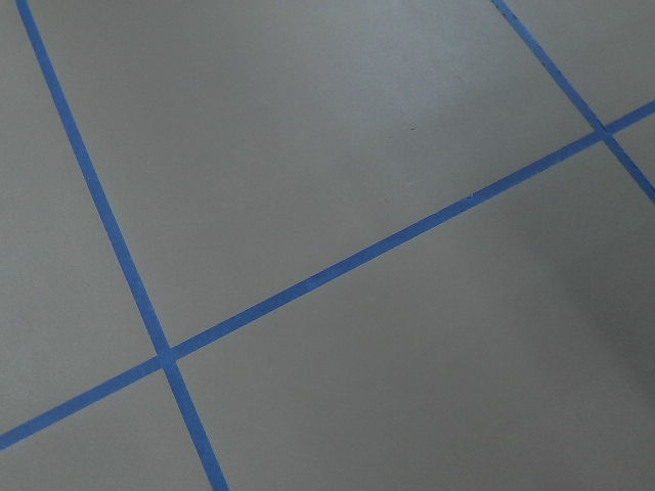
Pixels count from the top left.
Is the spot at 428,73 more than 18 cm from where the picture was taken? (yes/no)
yes
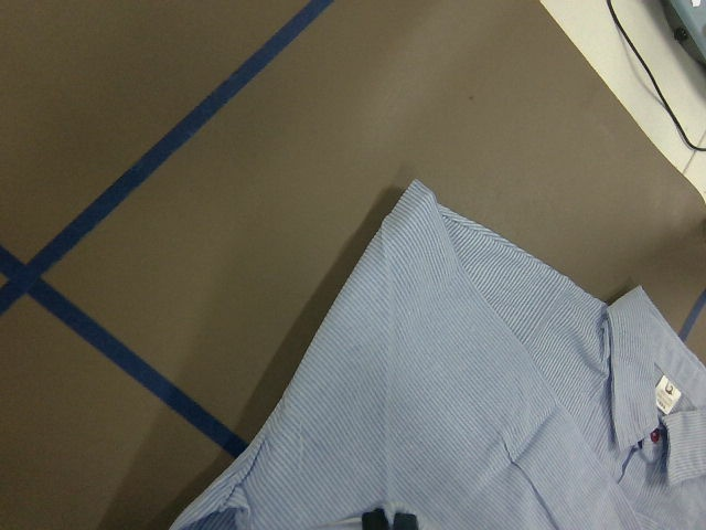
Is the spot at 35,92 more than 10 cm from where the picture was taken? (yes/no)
yes
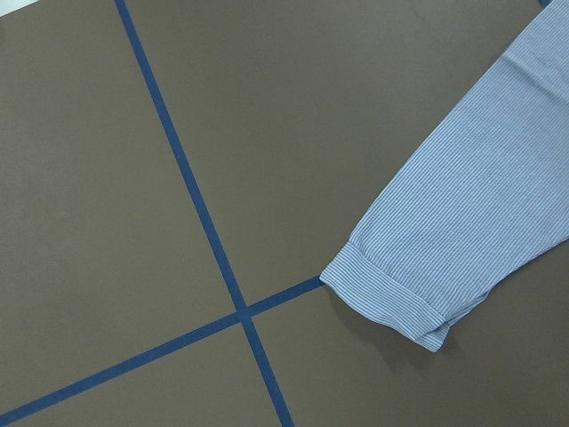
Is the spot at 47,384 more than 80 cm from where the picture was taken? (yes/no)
no
